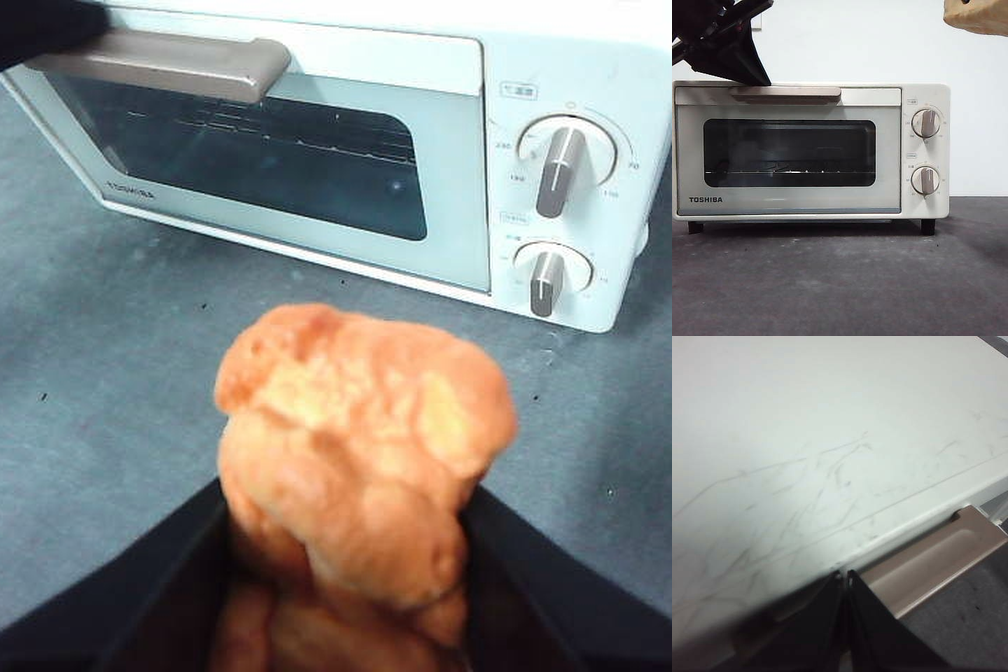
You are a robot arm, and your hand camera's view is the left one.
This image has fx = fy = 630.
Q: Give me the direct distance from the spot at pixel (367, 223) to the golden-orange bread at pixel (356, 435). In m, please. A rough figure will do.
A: about 0.27 m
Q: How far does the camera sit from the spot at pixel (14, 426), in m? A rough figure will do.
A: about 0.43 m
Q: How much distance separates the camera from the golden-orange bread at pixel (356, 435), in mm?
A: about 101 mm
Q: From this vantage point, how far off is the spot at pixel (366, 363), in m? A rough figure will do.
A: about 0.11 m
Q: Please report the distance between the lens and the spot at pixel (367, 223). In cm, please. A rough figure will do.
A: about 36 cm
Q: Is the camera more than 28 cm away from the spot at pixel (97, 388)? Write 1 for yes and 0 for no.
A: 1
